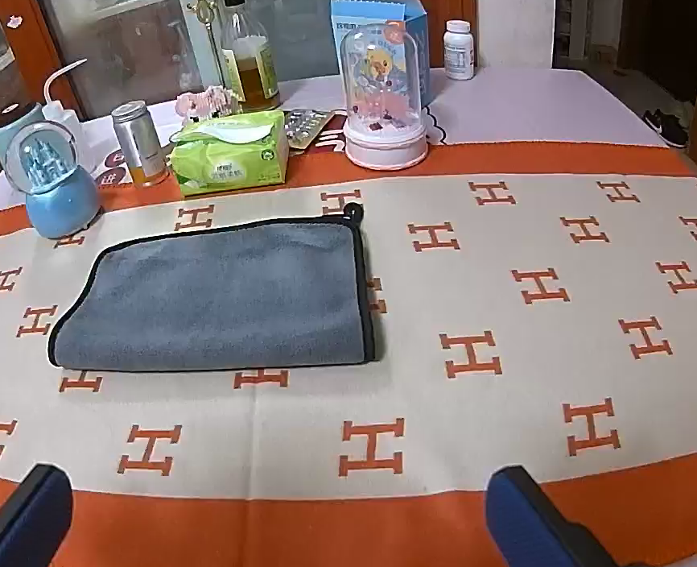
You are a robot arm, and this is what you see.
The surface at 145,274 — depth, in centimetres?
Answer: 48.2 centimetres
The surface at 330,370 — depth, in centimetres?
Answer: 39.8 centimetres
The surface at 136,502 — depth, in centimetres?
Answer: 31.9 centimetres
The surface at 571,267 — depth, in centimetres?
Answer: 46.4 centimetres
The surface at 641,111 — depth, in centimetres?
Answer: 241.6 centimetres
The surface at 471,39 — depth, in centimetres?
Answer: 76.3 centimetres
